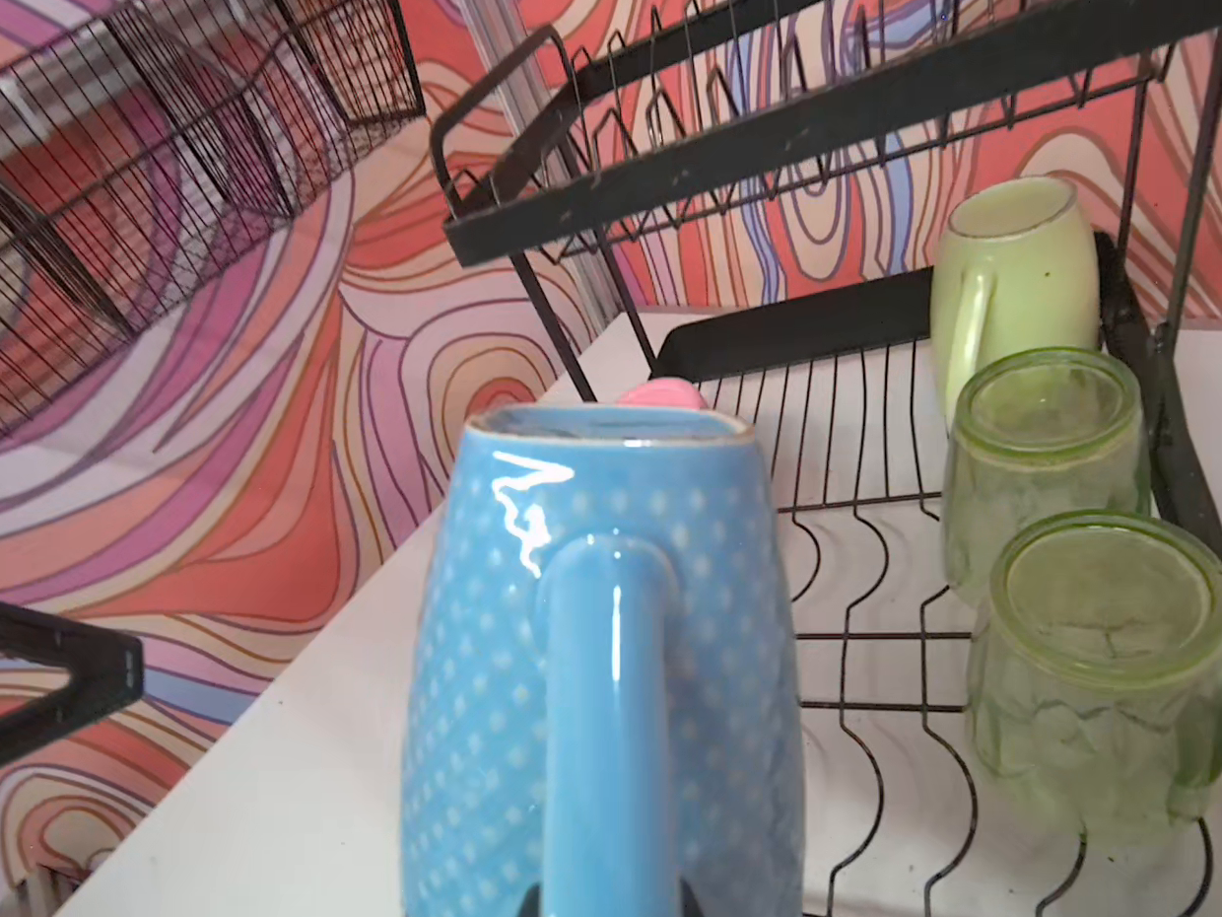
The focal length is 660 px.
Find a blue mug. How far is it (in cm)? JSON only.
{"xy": [600, 765], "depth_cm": 7.1}
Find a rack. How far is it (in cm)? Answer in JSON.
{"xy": [48, 206], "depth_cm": 42.8}
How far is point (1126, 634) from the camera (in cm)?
19.8
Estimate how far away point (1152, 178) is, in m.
0.405
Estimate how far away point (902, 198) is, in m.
0.505
